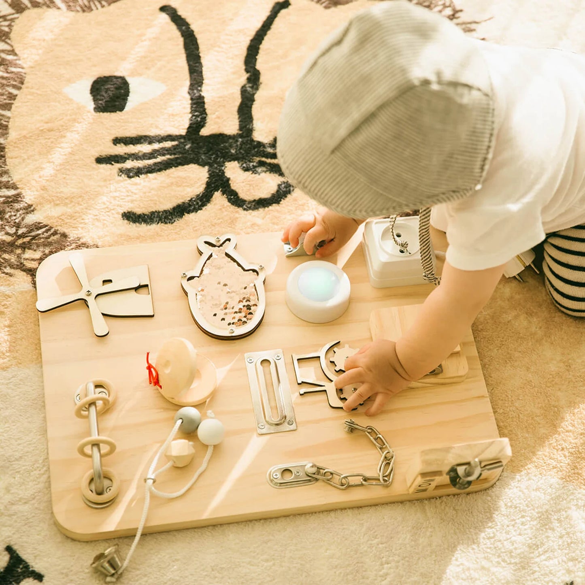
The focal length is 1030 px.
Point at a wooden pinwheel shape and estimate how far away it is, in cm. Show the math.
Pixel: (89, 294)
Edge pixels: (36, 302), (139, 285)
Span in pixels = √((139 − 36)² + (302 − 285)²) = 104 px
Actual span ≈ 11.8 cm
Distance from the camera = focal length × actual span ÷ span in pixels = 1030 × 11.8 ÷ 104 = 116.9 cm
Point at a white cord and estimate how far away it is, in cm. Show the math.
Pixel: (158, 493)
Edge pixels: (110, 582), (181, 419)
Span in pixels = √((181 − 110)² + (582 − 419)²) = 178 px
Actual span ≈ 18.2 cm
Distance from the camera = focal length × actual span ÷ span in pixels = 1030 × 18.2 ÷ 178 = 105.3 cm
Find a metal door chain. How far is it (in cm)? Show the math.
Pixel: (334, 476)
Edge pixels: (268, 482), (394, 456)
Span in pixels = √((394 − 268)² + (482 − 456)²) = 129 px
Actual span ≈ 13.5 cm
Distance from the camera = focal length × actual span ÷ span in pixels = 1030 × 13.5 ÷ 129 = 107.8 cm
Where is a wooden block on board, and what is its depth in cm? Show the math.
Pixel: (450, 457)
Edge pixels: (406, 477), (509, 447)
Span in pixels = √((509 − 406)² + (477 − 447)²) = 107 px
Actual span ≈ 10.7 cm
Distance from the camera = focal length × actual span ÷ span in pixels = 1030 × 10.7 ÷ 107 = 103.0 cm
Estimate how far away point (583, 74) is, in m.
1.098
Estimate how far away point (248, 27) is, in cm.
148.1
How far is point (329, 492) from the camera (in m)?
1.077
